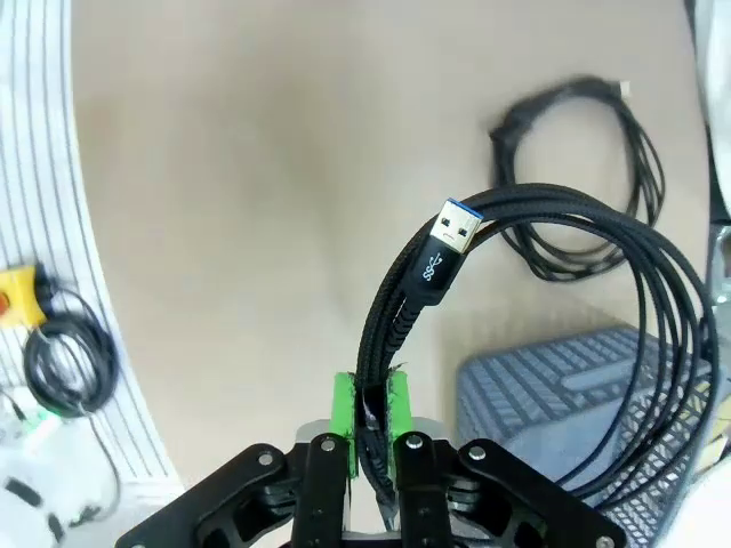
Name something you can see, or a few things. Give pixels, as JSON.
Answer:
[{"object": "hanging cable", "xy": [436, 258]}]

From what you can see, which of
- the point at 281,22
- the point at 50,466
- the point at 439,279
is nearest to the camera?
the point at 439,279

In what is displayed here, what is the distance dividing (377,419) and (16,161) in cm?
55.8

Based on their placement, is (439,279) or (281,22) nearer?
(439,279)

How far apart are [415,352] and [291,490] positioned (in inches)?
10.03

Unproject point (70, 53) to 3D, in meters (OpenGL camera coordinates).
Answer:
(-0.247, 0.192, -0.244)

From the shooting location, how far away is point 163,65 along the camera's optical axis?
0.852ft

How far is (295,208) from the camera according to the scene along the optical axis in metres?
0.300

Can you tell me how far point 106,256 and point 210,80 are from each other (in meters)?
0.164

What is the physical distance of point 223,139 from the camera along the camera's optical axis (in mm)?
281

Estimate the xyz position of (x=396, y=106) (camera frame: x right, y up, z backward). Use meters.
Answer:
(0.023, 0.129, -0.286)

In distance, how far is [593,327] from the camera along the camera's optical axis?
35.4cm

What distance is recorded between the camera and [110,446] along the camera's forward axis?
0.498 meters

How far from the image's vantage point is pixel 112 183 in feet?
0.918

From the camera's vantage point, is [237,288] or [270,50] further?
[237,288]

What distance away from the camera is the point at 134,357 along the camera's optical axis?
32.1 centimetres

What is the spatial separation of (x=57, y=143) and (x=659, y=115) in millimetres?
663

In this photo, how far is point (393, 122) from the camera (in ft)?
0.949
